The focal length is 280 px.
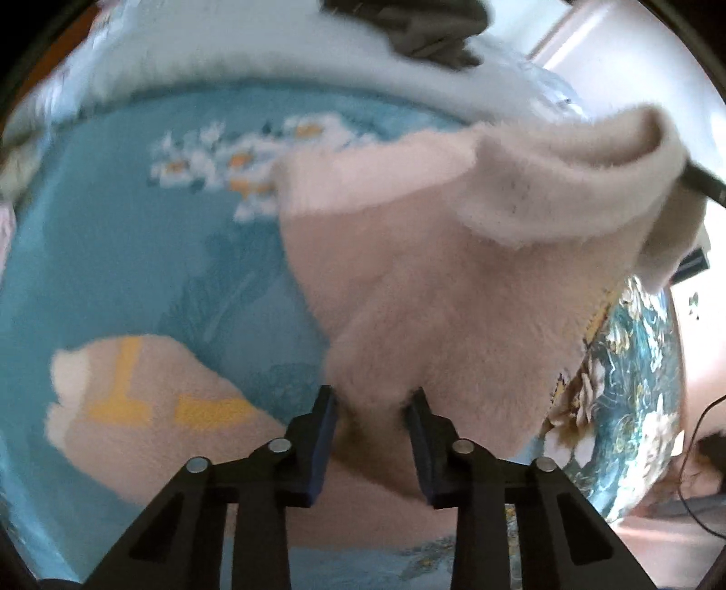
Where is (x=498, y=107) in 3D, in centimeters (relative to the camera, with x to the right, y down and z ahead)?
(19.0, -30.1, 28.1)

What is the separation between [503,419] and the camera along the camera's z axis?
0.115 meters

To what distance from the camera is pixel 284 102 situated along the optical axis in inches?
8.65

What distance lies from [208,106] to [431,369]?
0.326m

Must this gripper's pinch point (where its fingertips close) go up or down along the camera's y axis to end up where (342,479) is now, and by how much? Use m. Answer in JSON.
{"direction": "down", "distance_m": 0.047}

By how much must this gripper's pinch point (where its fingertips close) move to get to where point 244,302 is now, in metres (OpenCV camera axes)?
(-0.081, -0.045, 0.043)

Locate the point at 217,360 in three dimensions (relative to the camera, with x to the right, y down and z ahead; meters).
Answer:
(-0.095, 0.027, 0.160)

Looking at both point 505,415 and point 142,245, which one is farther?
point 142,245

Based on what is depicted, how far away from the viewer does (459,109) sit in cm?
25.6

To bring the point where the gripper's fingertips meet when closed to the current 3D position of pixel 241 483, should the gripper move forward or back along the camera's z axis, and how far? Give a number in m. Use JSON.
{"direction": "back", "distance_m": 0.071}

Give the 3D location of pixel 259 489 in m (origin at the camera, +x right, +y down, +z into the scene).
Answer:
(-0.027, 0.044, 0.058)

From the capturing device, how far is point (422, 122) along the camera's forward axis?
25.7 centimetres

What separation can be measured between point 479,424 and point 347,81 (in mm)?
326

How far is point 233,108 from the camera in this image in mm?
205

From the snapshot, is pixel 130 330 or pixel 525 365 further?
pixel 130 330

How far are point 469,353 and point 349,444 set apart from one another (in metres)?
0.069

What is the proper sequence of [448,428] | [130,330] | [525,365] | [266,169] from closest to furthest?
[448,428] < [525,365] < [130,330] < [266,169]

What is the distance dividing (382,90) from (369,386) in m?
0.302

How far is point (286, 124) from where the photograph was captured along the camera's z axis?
0.215m

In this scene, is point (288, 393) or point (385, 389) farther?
point (288, 393)

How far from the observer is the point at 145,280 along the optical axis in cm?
15.4

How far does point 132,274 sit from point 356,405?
186mm

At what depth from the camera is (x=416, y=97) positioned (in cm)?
24.1

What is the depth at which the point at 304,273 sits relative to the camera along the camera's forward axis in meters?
0.177

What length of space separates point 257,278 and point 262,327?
0.034 meters

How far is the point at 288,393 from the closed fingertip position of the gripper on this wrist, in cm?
5.8

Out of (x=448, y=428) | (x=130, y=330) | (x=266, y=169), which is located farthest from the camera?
(x=266, y=169)
